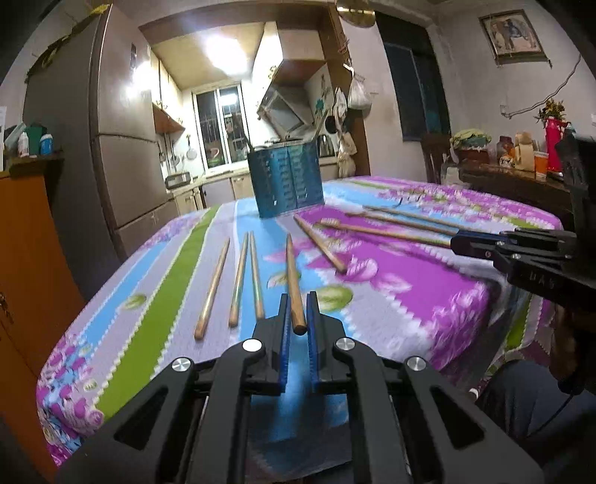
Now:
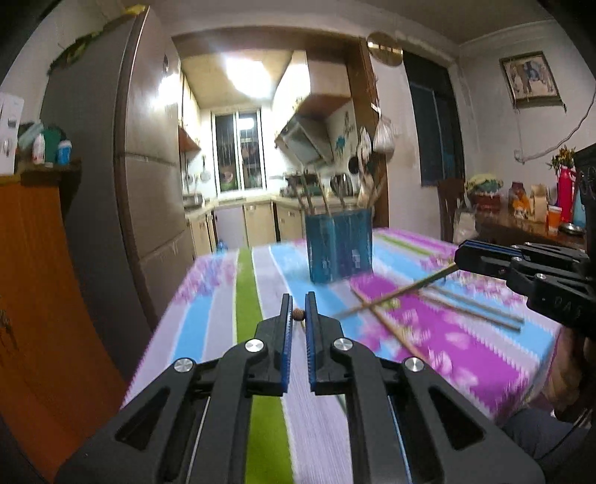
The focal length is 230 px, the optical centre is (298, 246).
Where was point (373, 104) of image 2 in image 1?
[346, 64]
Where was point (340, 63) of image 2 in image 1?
[311, 30]
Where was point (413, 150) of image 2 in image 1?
[392, 107]
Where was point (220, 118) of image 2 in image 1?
[201, 97]
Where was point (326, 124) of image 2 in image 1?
[305, 90]
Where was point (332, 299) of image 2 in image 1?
[272, 226]
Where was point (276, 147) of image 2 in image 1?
[260, 118]
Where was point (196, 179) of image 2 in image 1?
[183, 158]
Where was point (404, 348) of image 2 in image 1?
[324, 255]
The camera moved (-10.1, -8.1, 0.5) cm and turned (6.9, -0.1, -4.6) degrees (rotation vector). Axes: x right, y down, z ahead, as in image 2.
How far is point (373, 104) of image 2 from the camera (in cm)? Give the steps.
Same point in image 1: (346, 64)
Lens distortion: too large to triangulate
Depth ≈ 130.9 cm
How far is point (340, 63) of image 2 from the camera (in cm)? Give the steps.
Same point in image 1: (311, 30)
Lens distortion: too large to triangulate
Depth ≈ 143.2 cm
